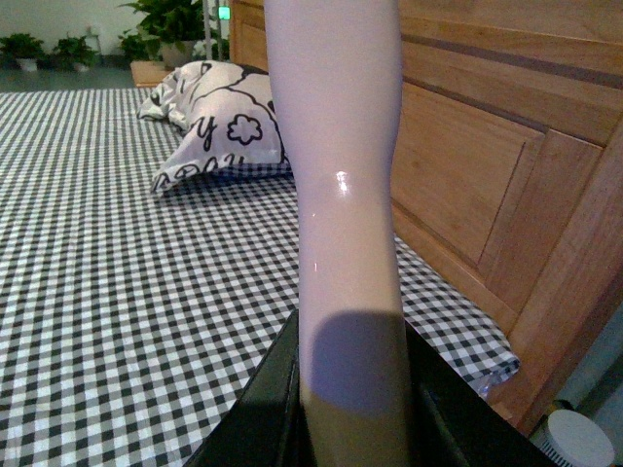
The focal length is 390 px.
> Is the pale handle at pixel <342, 194> nearer the camera than the surface at <167, 221>, or is it the reverse?
(A) the surface at <167, 221>
(B) the pale handle at pixel <342, 194>
(B)
> i need the depth for the surface at <304, 319>
(A) 4.2cm
(B) 5.9cm
(C) 8.2cm
(C)
> How far into the scene is the surface at <474, 27>, counting from the camera?
(A) 81.6cm
(B) 232.1cm
(C) 137.6cm
(D) 48.4cm
(D)
> Guess how far the surface at <537, 53> is from the lens.
(A) 10.1cm
(B) 41.8cm
(C) 84.9cm
(D) 20.6cm
(B)
> Pick the farther one: the surface at <280, 208> or the surface at <336, 207>.
(A) the surface at <280, 208>
(B) the surface at <336, 207>
(A)
> Need depth of the surface at <533, 275> from the camera.
(A) 80.9cm
(B) 45.7cm
(B)
> Could you tell me how far apart the surface at <336, 207> and the pale handle at pixel <342, 194> really are?
0.4cm.
